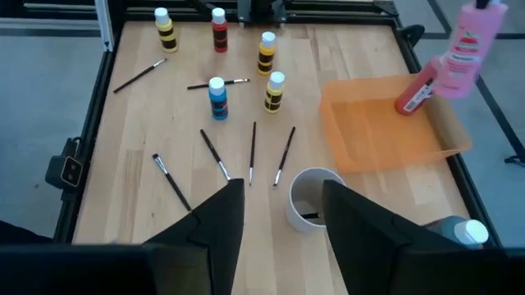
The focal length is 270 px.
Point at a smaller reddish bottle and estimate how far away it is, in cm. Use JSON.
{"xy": [416, 93], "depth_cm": 54.4}
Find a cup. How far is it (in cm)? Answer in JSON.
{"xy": [305, 195], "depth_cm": 46.4}
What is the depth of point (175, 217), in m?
0.465
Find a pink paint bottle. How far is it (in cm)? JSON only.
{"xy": [480, 20], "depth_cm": 35.1}
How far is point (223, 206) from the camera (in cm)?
7.8
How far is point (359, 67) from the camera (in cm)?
66.0
